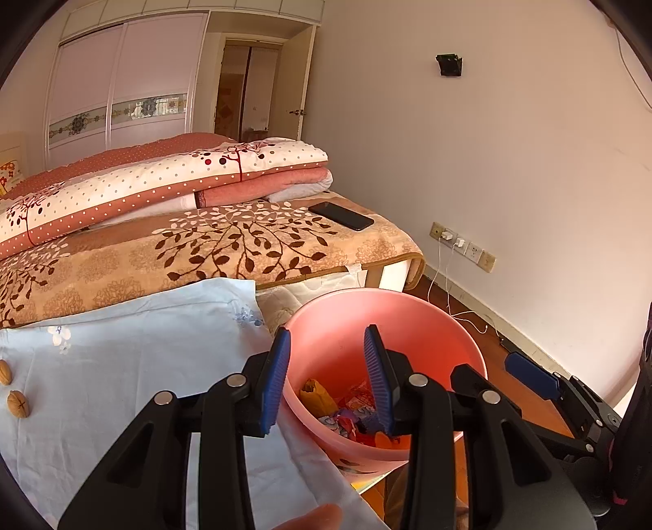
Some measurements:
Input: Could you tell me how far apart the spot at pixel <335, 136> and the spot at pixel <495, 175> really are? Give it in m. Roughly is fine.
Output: 1.4 m.
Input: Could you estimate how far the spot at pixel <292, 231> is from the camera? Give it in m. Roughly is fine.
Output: 0.5 m.
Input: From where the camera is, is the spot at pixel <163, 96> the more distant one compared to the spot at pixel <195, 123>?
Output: No.
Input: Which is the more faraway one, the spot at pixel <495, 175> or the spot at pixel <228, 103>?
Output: The spot at pixel <228, 103>.
